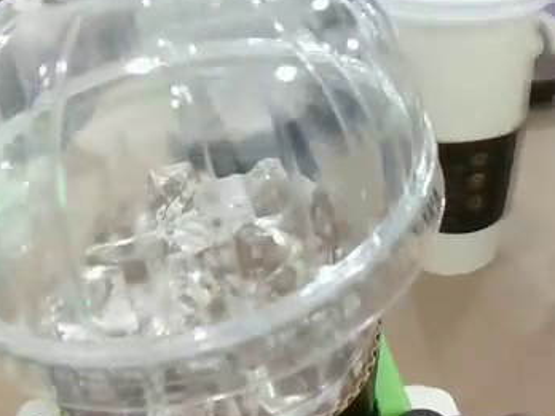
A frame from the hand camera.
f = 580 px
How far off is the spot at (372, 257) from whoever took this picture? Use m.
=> 0.09
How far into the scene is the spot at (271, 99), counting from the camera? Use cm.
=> 10
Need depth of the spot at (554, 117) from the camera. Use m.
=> 0.47
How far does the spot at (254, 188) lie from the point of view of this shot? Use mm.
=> 95
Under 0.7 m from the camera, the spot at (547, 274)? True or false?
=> true
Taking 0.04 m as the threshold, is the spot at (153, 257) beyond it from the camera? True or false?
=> true
